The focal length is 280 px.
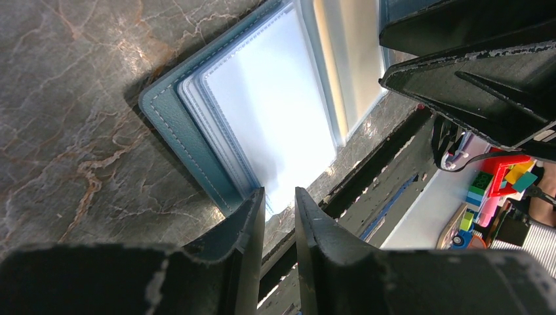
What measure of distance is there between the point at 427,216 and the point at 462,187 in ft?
0.711

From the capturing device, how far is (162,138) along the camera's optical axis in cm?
10.9

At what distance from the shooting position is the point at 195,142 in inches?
4.44

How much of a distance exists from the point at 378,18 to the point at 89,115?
0.163 m

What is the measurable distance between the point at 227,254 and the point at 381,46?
6.79 inches

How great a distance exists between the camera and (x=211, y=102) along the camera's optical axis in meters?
0.105

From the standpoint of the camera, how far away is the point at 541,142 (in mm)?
313

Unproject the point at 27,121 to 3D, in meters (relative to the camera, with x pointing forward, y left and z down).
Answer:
(0.080, 0.072, -0.011)

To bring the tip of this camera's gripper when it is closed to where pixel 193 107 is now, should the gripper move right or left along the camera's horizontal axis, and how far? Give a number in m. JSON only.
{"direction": "left", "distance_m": 0.030}

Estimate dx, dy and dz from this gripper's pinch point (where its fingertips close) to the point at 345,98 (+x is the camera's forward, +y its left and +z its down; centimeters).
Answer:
(2.3, -4.0, -5.5)

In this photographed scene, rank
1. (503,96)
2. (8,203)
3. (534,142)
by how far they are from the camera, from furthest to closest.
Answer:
(534,142), (503,96), (8,203)

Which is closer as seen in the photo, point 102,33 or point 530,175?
point 102,33

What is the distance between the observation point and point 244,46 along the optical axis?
0.107 meters

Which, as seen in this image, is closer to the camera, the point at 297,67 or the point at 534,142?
the point at 297,67

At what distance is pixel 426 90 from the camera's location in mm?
154

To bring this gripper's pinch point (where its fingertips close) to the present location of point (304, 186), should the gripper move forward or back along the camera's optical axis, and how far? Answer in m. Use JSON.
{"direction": "forward", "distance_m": 0.023}

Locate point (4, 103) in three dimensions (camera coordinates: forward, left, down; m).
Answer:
(0.075, 0.074, -0.015)

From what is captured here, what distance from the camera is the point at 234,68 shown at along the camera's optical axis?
0.107 meters

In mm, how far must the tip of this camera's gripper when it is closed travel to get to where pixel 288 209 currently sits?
38

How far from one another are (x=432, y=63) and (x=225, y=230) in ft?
0.417

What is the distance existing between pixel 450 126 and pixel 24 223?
0.393 metres

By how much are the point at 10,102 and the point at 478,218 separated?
934 mm

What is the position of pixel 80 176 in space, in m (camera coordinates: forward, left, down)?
(0.094, 0.067, 0.006)

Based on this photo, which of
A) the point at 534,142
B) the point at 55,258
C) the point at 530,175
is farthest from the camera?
the point at 530,175

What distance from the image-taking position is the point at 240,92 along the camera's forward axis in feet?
0.373

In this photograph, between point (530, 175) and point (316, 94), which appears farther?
point (530, 175)

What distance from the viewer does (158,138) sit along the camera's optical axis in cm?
10.8
